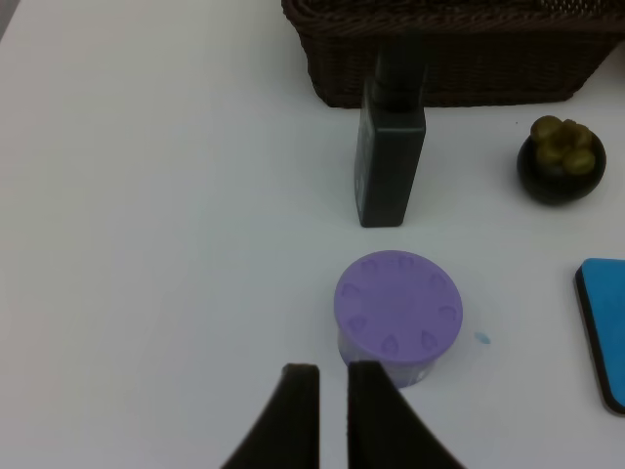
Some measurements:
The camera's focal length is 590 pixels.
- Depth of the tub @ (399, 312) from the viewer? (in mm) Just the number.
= 348
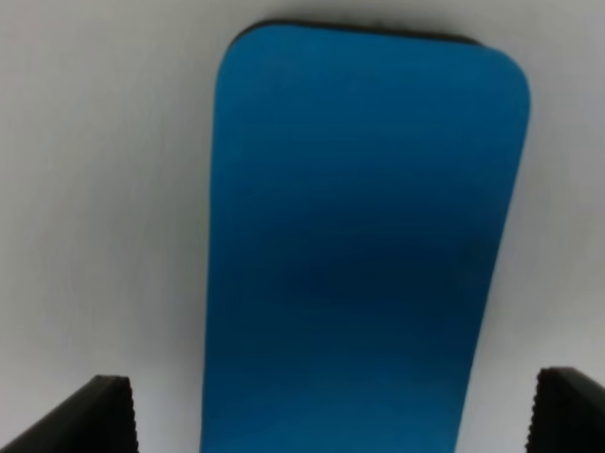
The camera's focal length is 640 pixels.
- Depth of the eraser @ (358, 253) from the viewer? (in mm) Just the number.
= 121
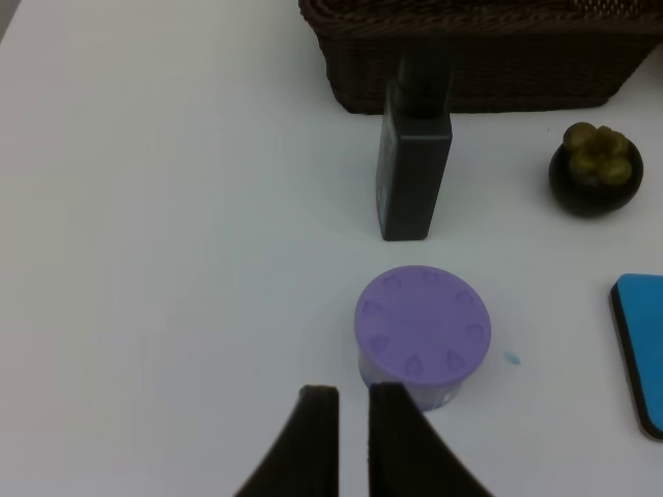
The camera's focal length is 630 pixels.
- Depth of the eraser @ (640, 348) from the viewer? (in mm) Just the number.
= 390
